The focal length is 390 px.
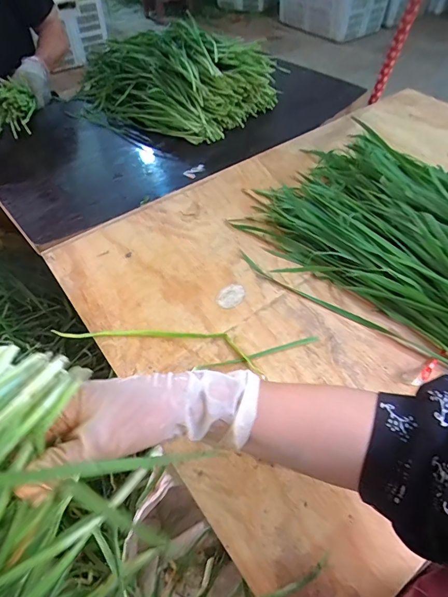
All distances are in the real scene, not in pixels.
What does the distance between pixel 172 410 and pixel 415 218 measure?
1.529ft

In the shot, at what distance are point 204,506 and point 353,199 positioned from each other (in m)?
0.50

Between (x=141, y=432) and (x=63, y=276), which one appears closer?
(x=141, y=432)

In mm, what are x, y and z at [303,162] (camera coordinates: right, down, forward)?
(154, -263, 748)

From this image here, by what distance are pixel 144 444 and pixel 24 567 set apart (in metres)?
0.09

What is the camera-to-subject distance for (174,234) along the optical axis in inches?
24.63

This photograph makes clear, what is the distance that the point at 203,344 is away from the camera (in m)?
0.49

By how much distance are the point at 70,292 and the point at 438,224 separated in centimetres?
52.8

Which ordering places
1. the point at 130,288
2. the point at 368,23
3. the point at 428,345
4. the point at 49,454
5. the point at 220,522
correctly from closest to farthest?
the point at 49,454, the point at 220,522, the point at 428,345, the point at 130,288, the point at 368,23

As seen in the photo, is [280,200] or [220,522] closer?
[220,522]

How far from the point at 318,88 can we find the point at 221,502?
105.4 centimetres

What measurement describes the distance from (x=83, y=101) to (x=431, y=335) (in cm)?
99.5

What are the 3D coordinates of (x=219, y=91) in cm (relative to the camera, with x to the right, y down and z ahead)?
(-1.0, -43.5, 81.0)

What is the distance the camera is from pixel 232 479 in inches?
15.68

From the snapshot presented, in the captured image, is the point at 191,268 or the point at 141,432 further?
the point at 191,268

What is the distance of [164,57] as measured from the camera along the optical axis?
2.891 ft

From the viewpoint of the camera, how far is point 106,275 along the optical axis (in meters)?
0.58

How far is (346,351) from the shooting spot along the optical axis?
19.13 inches

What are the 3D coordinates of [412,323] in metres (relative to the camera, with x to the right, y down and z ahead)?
(0.248, 0.033, 0.507)

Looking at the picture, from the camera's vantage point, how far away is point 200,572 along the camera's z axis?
409mm

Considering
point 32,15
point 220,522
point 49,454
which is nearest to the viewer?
point 49,454

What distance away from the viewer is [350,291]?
21.19 inches

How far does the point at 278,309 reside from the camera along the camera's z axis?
0.53 m
